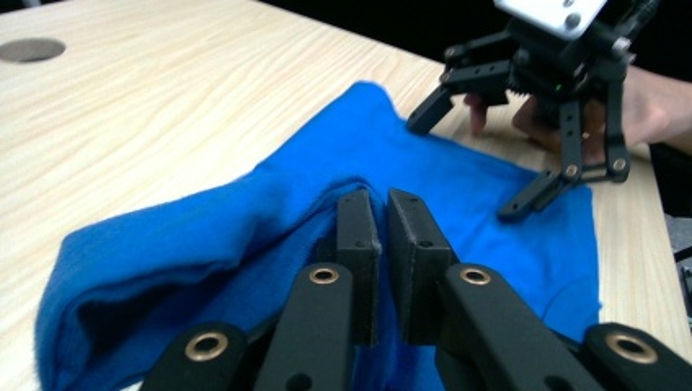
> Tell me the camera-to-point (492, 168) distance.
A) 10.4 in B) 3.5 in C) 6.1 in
A
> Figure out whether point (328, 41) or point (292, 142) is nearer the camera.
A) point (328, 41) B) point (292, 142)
B
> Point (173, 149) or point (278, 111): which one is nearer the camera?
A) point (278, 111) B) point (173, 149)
B
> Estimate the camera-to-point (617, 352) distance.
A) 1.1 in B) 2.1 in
B
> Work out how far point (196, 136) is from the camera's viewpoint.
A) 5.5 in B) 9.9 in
B
